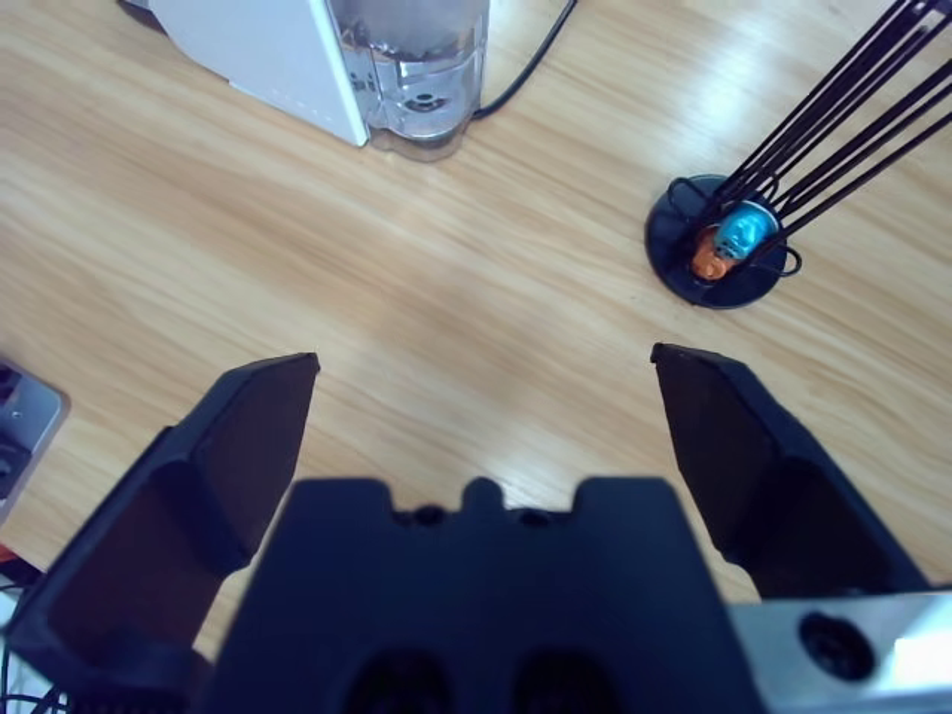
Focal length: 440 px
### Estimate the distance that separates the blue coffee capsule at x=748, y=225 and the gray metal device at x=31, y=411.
~0.50 metres

